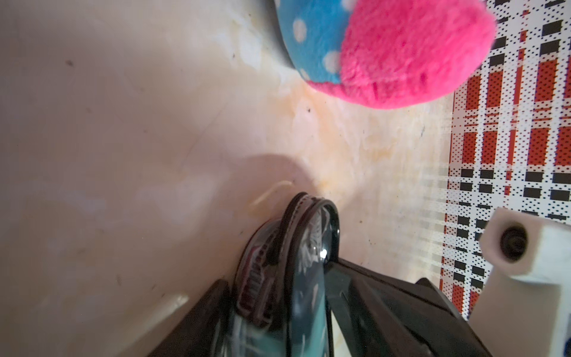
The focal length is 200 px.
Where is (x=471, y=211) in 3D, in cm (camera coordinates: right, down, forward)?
(43.8, 7.9, 48.1)

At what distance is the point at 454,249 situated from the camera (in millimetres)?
513

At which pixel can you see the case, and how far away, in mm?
(306,246), 96 mm

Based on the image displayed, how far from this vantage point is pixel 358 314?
0.269 feet

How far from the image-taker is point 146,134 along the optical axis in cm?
7.3

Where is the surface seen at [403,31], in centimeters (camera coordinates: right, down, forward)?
(3.5, -4.1, 6.1)

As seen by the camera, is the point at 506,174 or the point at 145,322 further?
the point at 506,174

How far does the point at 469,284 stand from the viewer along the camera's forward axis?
497 mm

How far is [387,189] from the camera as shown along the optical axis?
0.738 ft

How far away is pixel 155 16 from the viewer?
2.81 inches

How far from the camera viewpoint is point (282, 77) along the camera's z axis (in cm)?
11.1

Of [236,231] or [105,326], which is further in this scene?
[236,231]

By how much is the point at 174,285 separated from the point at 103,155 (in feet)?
0.18

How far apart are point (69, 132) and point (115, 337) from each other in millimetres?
67

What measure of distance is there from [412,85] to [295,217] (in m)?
0.07

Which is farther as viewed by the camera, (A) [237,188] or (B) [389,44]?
(A) [237,188]

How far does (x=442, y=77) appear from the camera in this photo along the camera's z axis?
0.06 m

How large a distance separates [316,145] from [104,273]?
4.64 inches
